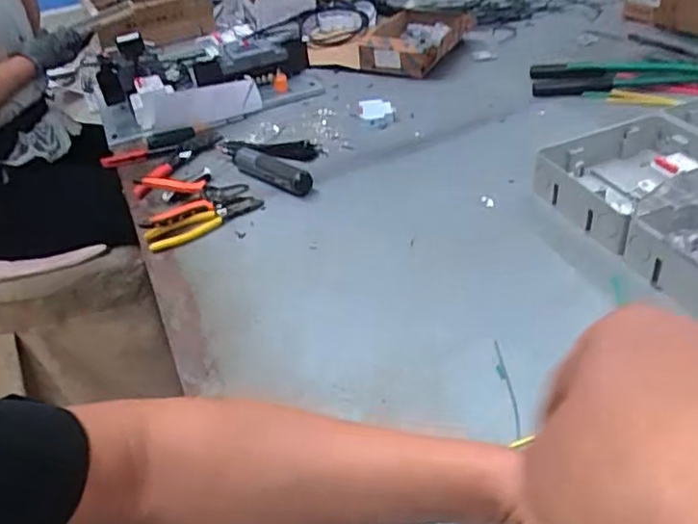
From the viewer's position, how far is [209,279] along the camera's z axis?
0.758 metres

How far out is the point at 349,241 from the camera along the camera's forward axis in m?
0.773

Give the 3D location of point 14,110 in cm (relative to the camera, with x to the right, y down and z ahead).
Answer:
(-56.8, -25.8, 104.5)

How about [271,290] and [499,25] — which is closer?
[271,290]

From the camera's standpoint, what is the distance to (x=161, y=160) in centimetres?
98.1

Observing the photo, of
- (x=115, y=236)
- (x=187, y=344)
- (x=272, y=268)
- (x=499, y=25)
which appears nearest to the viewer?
(x=187, y=344)

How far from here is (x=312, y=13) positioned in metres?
1.392

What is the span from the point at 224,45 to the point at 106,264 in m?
0.465

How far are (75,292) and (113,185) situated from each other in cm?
20.4

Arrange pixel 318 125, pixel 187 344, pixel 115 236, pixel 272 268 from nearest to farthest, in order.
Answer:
pixel 187 344 < pixel 272 268 < pixel 318 125 < pixel 115 236

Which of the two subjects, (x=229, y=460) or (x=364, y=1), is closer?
(x=229, y=460)

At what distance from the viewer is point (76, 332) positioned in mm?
1179

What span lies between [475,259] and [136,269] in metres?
0.673

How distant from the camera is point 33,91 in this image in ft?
3.531

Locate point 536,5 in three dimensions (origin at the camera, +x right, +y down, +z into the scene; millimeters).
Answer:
(409, -558, 1340)

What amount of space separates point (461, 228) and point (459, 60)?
550 mm

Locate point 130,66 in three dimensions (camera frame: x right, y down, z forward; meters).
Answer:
(-0.383, -0.342, 1.080)

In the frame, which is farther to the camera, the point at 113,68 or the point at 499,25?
the point at 499,25

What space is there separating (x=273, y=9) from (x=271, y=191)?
644 mm

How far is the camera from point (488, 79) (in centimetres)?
113.6

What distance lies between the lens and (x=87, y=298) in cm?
111.8

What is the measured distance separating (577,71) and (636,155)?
0.875ft

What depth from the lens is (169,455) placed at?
1.229 feet
